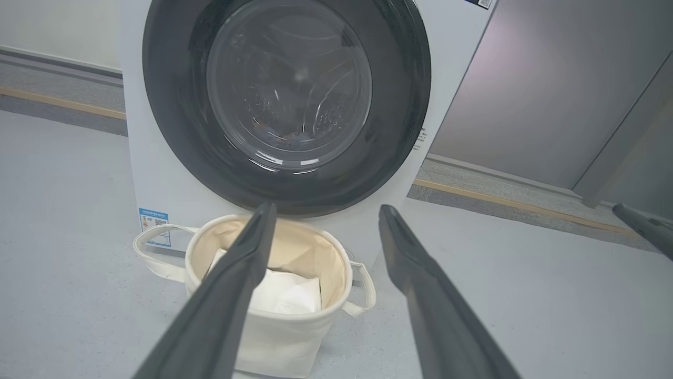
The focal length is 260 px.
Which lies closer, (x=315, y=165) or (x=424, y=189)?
(x=315, y=165)

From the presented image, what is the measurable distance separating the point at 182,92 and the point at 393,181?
17.51 inches

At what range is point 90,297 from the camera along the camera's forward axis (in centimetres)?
54.2

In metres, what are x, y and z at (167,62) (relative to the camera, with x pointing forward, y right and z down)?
(0.415, -0.276, -0.196)

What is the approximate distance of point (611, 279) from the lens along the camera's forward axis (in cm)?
107.5

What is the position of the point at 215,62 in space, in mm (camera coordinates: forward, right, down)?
(458, -215, -214)

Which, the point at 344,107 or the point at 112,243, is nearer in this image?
the point at 344,107

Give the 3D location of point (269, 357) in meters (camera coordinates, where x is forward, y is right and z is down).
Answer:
(0.446, -0.115, 0.309)

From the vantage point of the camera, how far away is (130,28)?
1.386ft

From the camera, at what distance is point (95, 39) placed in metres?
1.187

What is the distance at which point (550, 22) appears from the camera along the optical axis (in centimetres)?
120.2

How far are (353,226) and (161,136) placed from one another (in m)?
0.459

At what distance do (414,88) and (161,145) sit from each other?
505mm

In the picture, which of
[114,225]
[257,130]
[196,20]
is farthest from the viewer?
[114,225]

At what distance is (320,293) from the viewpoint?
595 mm

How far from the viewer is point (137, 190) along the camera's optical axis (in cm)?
57.6

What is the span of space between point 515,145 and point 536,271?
82.2cm

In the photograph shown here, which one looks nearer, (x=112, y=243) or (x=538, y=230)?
(x=112, y=243)

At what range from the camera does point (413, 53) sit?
1.353ft

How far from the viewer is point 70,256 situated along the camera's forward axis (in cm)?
61.3

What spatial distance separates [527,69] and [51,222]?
2.038 metres

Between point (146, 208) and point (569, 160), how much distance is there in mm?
2150

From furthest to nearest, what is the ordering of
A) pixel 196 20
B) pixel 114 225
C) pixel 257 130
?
pixel 114 225 → pixel 257 130 → pixel 196 20
